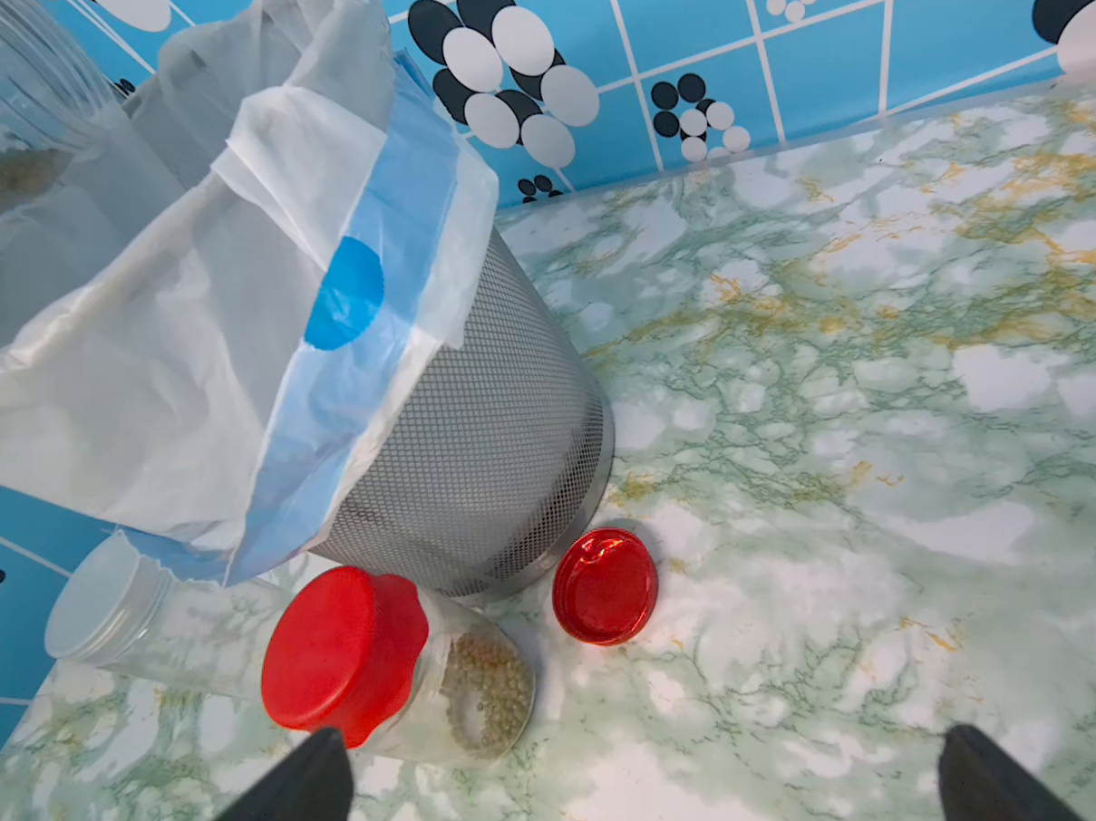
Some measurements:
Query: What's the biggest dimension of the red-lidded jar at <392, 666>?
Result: 13.6 cm.
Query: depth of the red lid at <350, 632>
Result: 26.2 cm.
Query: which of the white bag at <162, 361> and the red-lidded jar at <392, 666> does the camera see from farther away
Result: The red-lidded jar.
